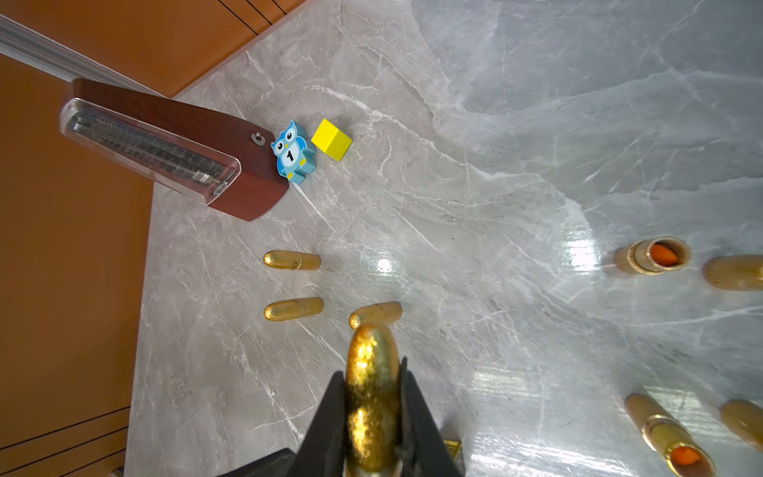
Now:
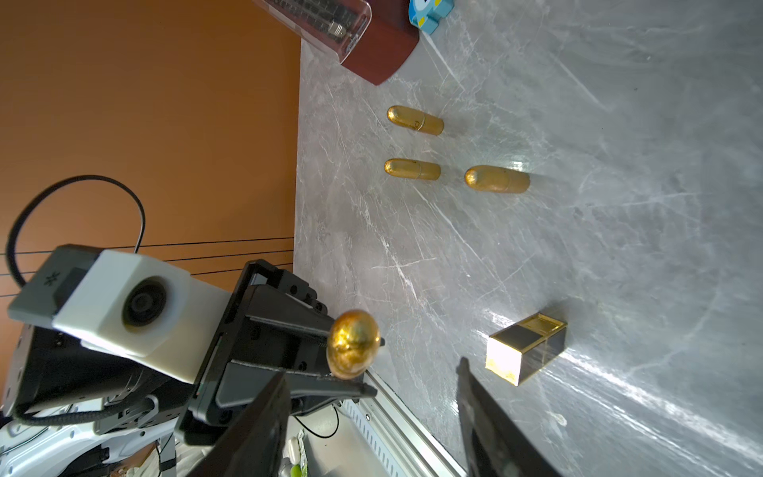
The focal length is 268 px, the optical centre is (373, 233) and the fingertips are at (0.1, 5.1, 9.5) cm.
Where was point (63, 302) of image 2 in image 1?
out of view
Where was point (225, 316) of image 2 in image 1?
out of view
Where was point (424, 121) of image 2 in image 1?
[302, 261]
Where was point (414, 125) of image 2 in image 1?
[293, 266]
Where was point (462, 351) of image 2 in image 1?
out of view
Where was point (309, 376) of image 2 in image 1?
out of view
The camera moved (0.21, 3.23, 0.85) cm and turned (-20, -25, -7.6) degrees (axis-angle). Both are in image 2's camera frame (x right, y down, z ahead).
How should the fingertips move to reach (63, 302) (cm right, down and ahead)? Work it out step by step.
In image 1: out of view, so can't triangulate
Estimated depth ~ 9.8 cm
Right of the camera = (x - centre x) * depth / focal length = (63 - 373) * 9.8 / 268 = -11.3 cm
Down from the camera = (y - centre y) * depth / focal length = (302 - 233) * 9.8 / 268 = 2.5 cm
From the fingertips = (right, down, depth) - fingertips = (-11.3, 2.5, 9.8) - (0.1, 5.1, 9.5) = (-11.4, -2.6, 0.3) cm
Would the fingertips close on that exact spot? no
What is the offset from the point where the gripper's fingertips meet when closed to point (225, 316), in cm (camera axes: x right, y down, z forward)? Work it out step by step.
In image 1: out of view, so can't triangulate
Estimated depth ~ 16.8 cm
Right of the camera ~ -9.3 cm
Down from the camera ~ 4.9 cm
From the fingertips = (right, down, depth) - fingertips = (-9.3, 4.9, 16.8) - (0.1, 5.1, 9.5) = (-9.4, -0.2, 7.3) cm
Would the fingertips close on that exact spot? no
